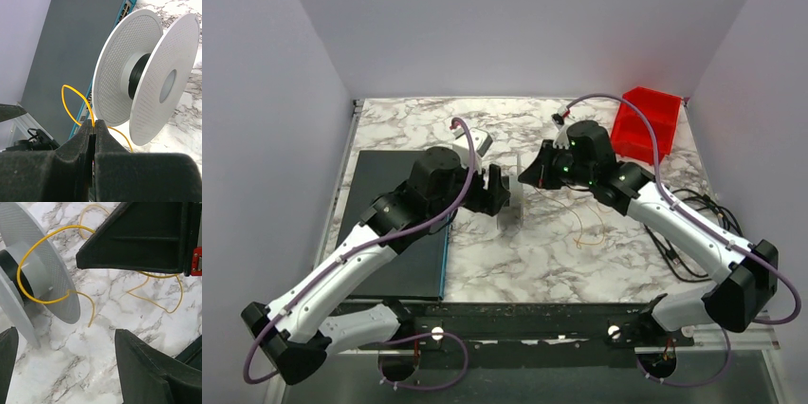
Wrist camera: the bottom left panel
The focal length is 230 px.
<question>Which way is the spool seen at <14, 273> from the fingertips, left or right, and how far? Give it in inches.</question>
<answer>left: 2.8 inches</answer>
